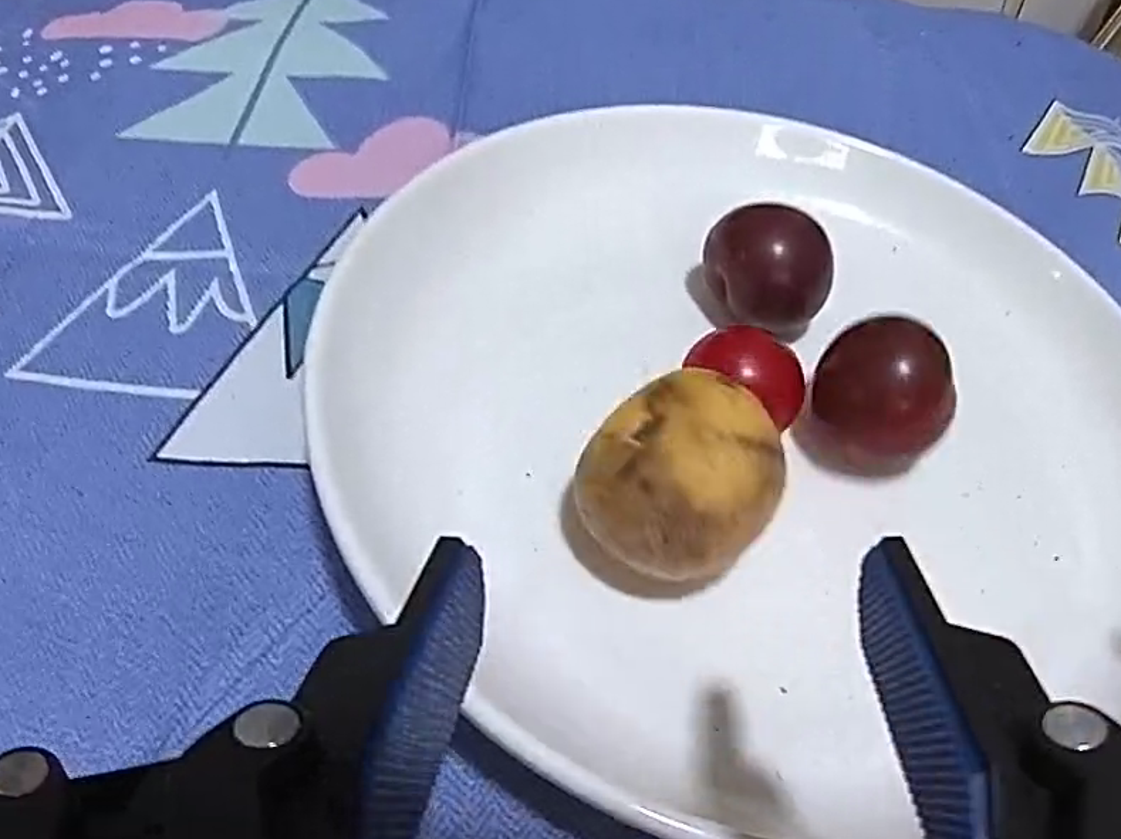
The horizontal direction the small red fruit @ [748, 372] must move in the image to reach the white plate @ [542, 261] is left.
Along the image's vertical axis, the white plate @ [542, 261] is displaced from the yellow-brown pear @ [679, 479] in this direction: up.
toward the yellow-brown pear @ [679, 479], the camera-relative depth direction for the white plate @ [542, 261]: closer
